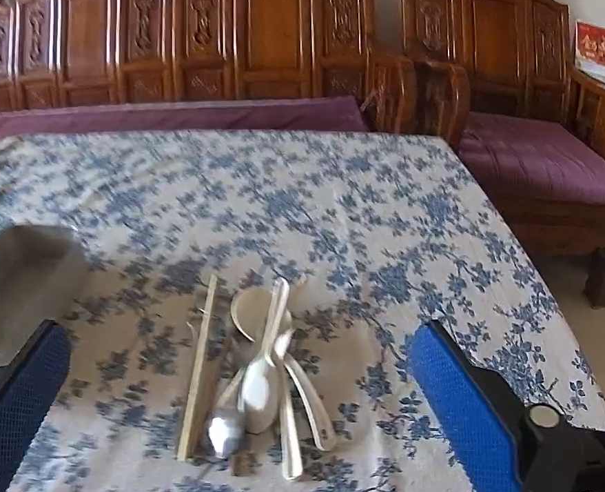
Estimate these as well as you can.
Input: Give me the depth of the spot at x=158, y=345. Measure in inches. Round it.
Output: About 15 inches
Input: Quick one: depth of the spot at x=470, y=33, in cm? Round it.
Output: About 129 centimeters
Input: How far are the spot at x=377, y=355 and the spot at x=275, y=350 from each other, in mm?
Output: About 97 millimeters
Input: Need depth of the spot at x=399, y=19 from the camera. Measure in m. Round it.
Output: About 1.35 meters
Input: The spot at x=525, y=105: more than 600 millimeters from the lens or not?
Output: Yep
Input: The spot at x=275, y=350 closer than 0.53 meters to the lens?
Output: Yep
